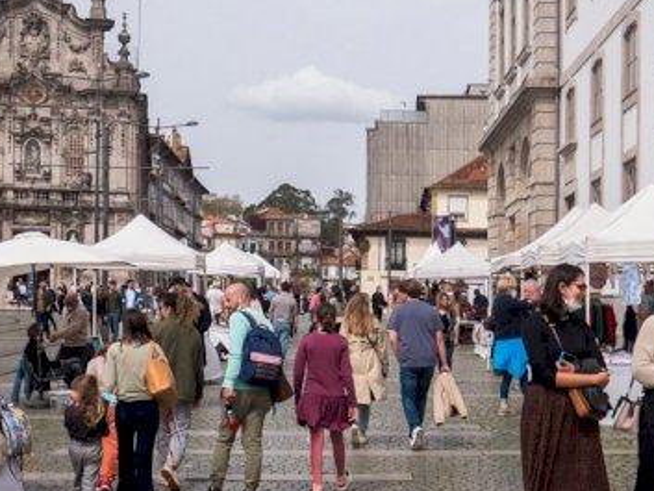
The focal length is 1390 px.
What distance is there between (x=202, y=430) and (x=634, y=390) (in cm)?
522

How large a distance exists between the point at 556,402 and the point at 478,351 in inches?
1122

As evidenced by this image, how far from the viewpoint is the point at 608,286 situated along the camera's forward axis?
3055 centimetres

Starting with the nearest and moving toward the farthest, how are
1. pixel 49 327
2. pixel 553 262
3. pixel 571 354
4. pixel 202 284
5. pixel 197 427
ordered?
1. pixel 571 354
2. pixel 197 427
3. pixel 553 262
4. pixel 49 327
5. pixel 202 284

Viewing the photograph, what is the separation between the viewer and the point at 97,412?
1036cm

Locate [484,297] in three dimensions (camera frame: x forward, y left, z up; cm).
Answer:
(4380, -497, -163)

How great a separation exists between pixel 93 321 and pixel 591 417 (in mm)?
18383

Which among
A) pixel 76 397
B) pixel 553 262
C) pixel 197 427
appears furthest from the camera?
pixel 553 262

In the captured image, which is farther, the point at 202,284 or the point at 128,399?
the point at 202,284

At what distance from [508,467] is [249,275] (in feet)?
86.9

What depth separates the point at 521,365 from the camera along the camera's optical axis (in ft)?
59.3

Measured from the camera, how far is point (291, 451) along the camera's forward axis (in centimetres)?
1504

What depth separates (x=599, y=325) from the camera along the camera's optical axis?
880 inches

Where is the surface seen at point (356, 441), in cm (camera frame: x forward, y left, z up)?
(1555, -33, -217)

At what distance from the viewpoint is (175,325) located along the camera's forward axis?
12685mm

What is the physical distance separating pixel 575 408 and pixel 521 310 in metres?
9.95

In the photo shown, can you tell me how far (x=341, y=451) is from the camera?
39.8 ft

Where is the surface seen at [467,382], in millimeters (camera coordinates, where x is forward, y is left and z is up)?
(25793, -2607, -2530)

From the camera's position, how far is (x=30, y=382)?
2033cm

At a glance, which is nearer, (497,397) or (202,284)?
(497,397)

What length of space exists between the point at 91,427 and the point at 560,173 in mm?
29575

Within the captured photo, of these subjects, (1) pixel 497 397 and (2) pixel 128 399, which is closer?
(2) pixel 128 399

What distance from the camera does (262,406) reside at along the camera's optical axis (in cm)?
1116
